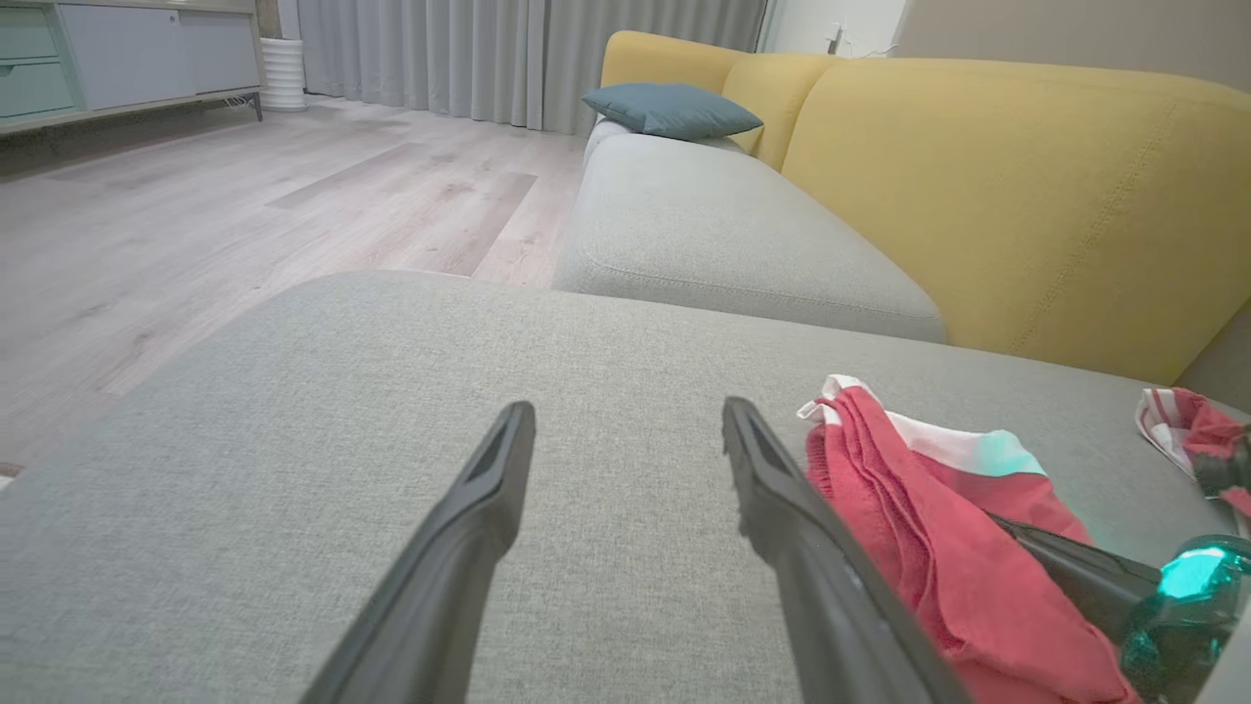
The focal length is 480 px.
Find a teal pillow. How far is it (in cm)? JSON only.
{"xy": [675, 110], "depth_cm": 156.4}
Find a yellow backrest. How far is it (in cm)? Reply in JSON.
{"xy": [1044, 182], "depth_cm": 59.6}
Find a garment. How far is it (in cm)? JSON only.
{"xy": [914, 477], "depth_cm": 20.0}
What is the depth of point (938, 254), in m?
0.768
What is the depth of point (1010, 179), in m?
0.651
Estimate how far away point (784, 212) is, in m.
0.893
